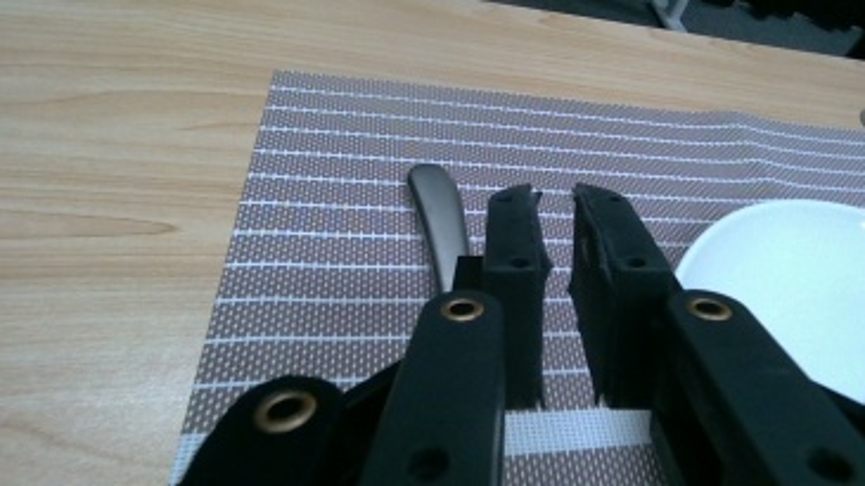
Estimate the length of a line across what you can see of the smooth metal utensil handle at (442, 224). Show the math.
Actual size ≈ 1.4 cm
Endpoints: (425, 229), (462, 219)
Size in the image = √((462 - 425)² + (229 - 219)²) = 38 px
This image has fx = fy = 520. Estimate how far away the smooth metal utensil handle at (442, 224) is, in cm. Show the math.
Distance = focal length · actual size / size in the image = 520 · 1.4 / 38 = 19.2 cm
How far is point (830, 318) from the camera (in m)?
0.195
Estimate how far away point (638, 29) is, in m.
0.329
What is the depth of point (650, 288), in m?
0.075
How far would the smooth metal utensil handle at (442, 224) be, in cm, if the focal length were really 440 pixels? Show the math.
Distance = focal length · actual size / size in the image = 440 · 1.4 / 38 = 16.2 cm
